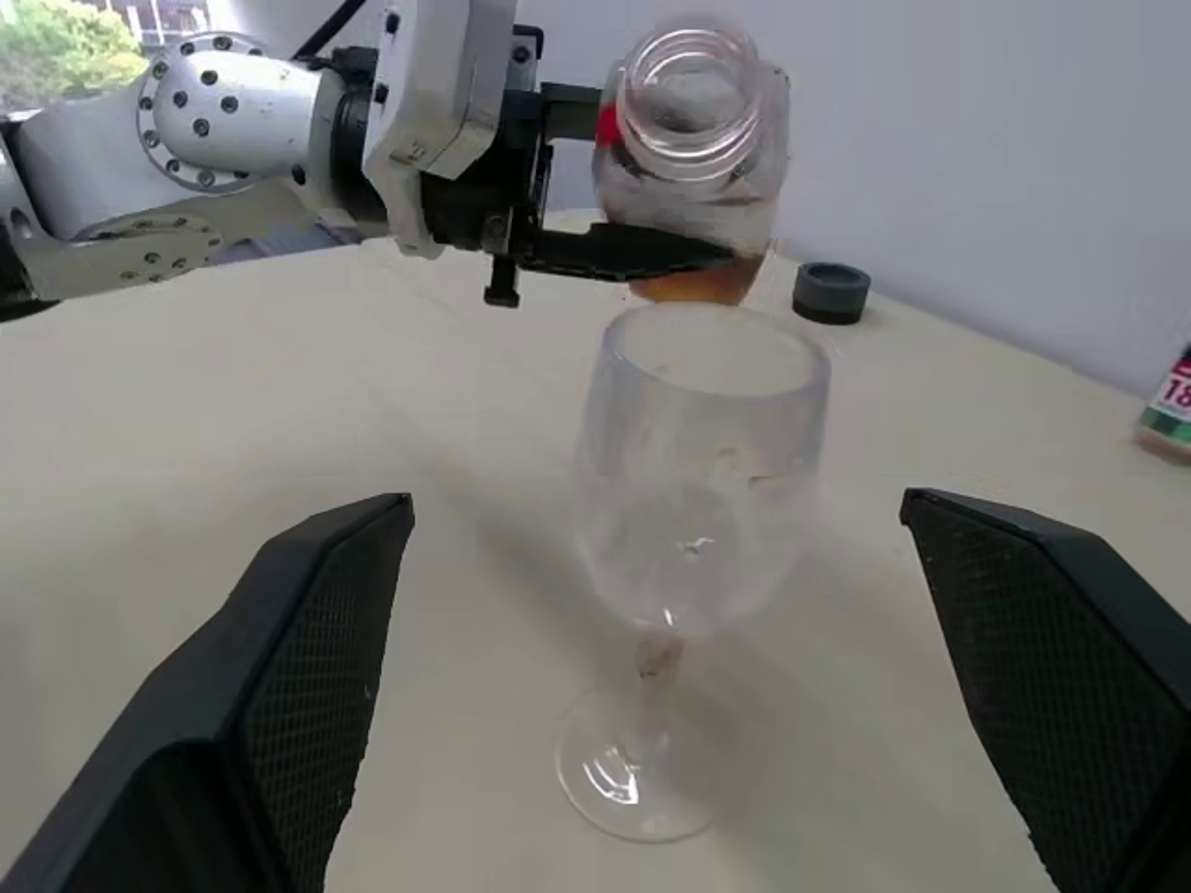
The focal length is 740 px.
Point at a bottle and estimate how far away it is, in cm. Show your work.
Location: (689, 162)
Opposite edges: (594, 154), (785, 164)
Size in the image = sqrt((785 - 594)**2 + (164 - 154)**2) = 191 px
Actual size ~ 6.1 cm
Depth = focal length * actual size / size in the image = 740 * 6.1 / 191 = 23.6 cm
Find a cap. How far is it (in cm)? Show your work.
Location: (829, 289)
Opposite edges: (795, 285), (863, 302)
Size in the image = sqrt((863 - 795)**2 + (302 - 285)**2) = 70 px
Actual size ~ 6.3 cm
Depth = focal length * actual size / size in the image = 740 * 6.3 / 70 = 66.6 cm
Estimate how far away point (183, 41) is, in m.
0.248
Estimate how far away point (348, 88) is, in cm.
25.2
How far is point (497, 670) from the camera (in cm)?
30.7
